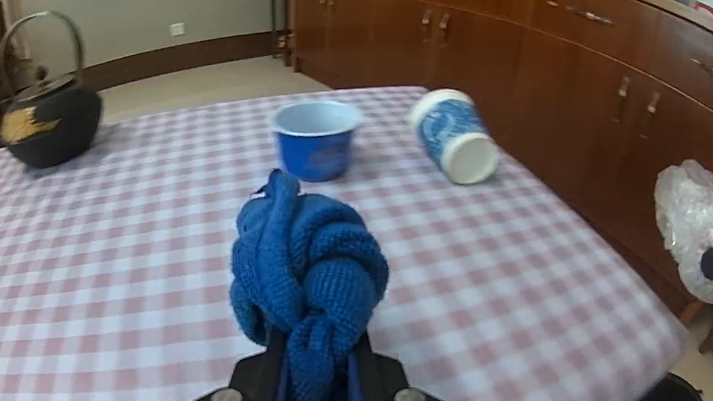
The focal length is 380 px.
[request] If the small blue cup at (319,136) and the blue-and-white cup at (445,119) swapped places, on which side of the blue-and-white cup at (445,119) would the small blue cup at (319,136) then be in the image, right or left?
[1] right [2] left
[reply] 1
[request] Which side edge of the image is the blue-and-white cup at (445,119) not nearer to than the small blue cup at (319,136), left or right?
[1] left [2] right
[reply] 1
